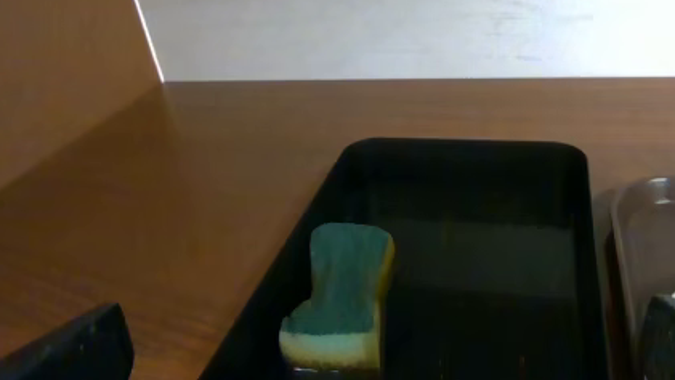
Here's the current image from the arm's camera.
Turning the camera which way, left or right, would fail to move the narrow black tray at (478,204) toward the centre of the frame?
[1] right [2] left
2
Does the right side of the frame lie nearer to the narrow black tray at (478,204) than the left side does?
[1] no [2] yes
2
